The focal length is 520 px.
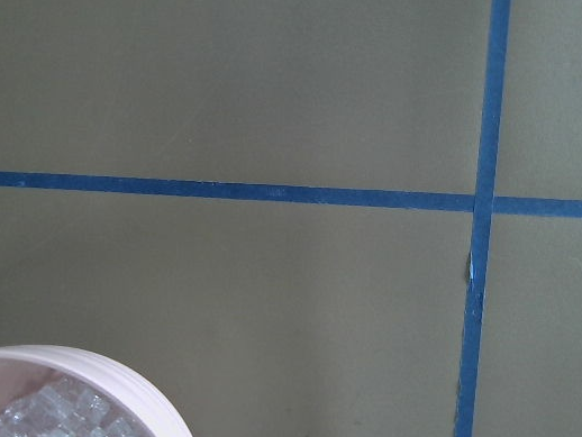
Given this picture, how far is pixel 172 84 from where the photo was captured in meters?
0.323

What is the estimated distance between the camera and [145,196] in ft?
1.074

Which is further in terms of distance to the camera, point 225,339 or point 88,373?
point 225,339

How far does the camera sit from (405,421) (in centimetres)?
31.8

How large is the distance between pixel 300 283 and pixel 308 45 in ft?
0.473

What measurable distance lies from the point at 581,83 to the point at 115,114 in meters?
0.277

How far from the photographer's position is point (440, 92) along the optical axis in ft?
1.013

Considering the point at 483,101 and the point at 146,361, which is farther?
the point at 146,361

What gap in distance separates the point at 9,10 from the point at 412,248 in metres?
0.297

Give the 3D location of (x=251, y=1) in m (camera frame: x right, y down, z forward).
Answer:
(-0.024, -0.131, 0.316)

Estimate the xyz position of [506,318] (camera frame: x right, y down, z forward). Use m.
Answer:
(0.127, 0.059, 0.311)

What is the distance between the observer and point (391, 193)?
0.314 m

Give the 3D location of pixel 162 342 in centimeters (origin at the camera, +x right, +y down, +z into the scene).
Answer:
(-8.3, 8.0, 33.0)

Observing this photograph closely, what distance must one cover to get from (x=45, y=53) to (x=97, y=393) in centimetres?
21.6

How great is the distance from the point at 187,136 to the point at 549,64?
0.216m

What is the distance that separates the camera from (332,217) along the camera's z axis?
12.50 inches

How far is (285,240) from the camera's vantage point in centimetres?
32.0

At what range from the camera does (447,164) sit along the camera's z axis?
12.21 inches

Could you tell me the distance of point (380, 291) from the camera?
317 millimetres

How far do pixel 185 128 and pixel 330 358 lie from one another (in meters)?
0.169

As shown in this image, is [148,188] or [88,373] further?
[148,188]
